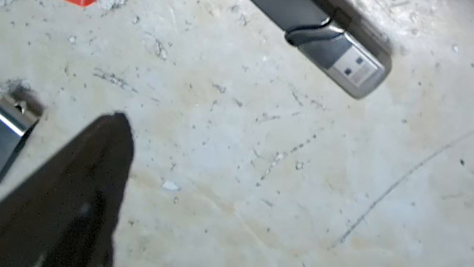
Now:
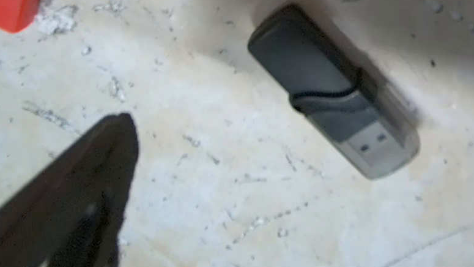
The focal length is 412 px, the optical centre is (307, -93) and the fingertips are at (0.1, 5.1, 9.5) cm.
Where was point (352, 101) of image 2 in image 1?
[331, 30]
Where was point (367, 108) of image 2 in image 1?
[344, 35]
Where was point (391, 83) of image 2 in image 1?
[364, 18]
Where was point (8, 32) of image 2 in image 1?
[80, 8]
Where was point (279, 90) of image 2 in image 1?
[278, 32]
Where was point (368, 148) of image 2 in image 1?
[351, 71]
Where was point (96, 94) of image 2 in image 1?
[145, 55]
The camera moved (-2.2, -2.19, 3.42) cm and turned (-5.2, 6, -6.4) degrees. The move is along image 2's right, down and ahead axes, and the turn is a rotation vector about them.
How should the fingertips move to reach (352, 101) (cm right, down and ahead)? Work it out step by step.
Same point in image 1: (331, 30)
Lens distortion: small
With the camera's turn undone = (331, 30) rotated by (5.2, -6, 6.4) degrees = (276, -10)
Disparity in y = -10 - 101 = -111 px
Pixels from centre = -10 - (-93) = 83 px
Depth = (focal length × move down - pixels from centre × move ahead) / disparity = (412 × (-2.19) - 83 × 3.42) / (-111) = (-902.28 - 283.86) / (-111) = -1186.14 / (-111) = 10.7 cm
Right of the camera ≈ 1.2 cm
Down from the camera ≈ 4.7 cm
Offset = (right, down, depth) - fingertips = (1.2, 4.7, 10.7) - (0.1, 5.1, 9.5) = (1.1, -0.4, 1.2) cm
Is that point where the fingertips would close? maybe
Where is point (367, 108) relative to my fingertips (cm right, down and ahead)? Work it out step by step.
Same point in image 1: (344, 35)
Lens distortion: small
With the camera's turn undone = (344, 35) rotated by (5.2, -6, 6.4) degrees = (288, -4)
Disparity in y = -4 - 108 = -112 px
Pixels from centre = -4 - (-93) = 89 px
Depth = (focal length × move down - pixels from centre × move ahead) / disparity = (412 × (-2.19) - 89 × 3.42) / (-112) = (-902.28 - 304.38) / (-112) = -1206.66 / (-112) = 10.8 cm
Right of the camera ≈ 1.6 cm
Down from the camera ≈ 4.9 cm
Offset = (right, down, depth) - fingertips = (1.6, 4.9, 10.8) - (0.1, 5.1, 9.5) = (1.5, -0.2, 1.3) cm
Is that point where the fingertips would close? maybe
